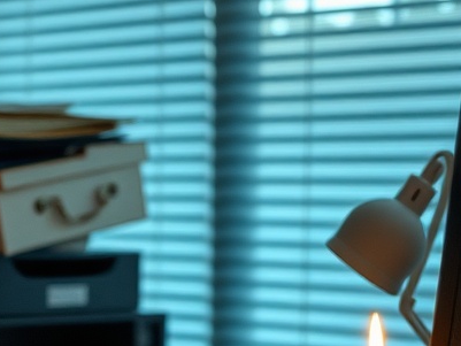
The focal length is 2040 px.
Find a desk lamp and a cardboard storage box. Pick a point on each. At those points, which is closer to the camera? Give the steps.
Desk lamp: pixel (397, 235), depth ~ 168.3 cm
Cardboard storage box: pixel (8, 201), depth ~ 217.3 cm
Depths: 168.3 < 217.3
Answer: desk lamp
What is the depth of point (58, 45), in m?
2.977
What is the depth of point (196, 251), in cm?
277.7
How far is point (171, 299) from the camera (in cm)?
282.2
